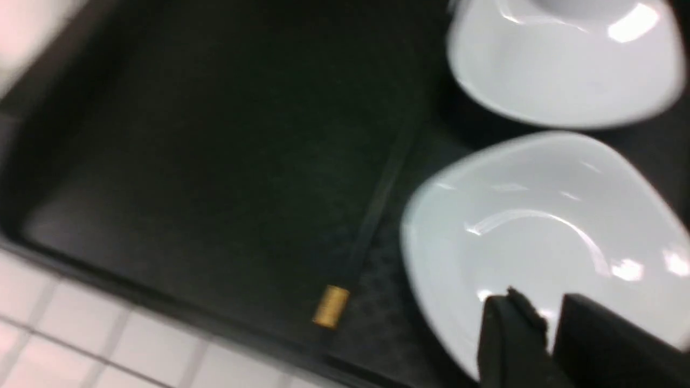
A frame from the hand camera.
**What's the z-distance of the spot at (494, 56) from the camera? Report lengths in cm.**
31.3 centimetres.

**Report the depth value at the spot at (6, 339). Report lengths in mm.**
269 millimetres.

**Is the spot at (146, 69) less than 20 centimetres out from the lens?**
No.

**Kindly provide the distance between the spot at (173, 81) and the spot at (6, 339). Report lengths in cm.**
18.3 centimetres.

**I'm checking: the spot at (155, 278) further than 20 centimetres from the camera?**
Yes.

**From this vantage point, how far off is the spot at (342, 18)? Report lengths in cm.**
34.3 centimetres.

